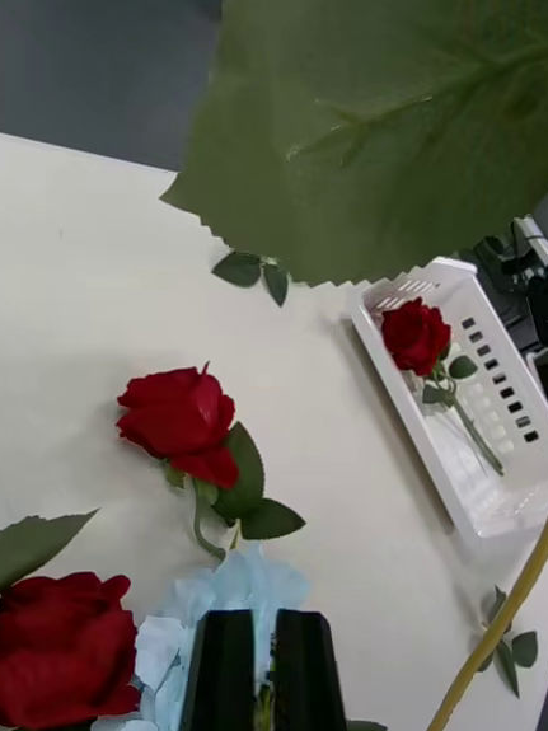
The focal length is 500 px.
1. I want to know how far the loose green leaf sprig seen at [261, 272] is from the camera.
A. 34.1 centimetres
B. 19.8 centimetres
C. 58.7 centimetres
C
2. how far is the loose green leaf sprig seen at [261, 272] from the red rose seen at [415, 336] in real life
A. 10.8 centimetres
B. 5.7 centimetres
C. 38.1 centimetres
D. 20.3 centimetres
D
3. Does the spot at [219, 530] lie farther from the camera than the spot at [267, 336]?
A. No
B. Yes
A
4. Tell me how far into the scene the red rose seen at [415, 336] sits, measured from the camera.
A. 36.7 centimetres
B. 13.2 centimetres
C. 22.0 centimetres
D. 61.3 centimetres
D
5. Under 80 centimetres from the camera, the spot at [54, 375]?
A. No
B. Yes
B
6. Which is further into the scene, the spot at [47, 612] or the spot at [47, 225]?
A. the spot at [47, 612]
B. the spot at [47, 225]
B
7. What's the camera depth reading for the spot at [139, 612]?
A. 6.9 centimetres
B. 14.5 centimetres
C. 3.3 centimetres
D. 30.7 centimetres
D
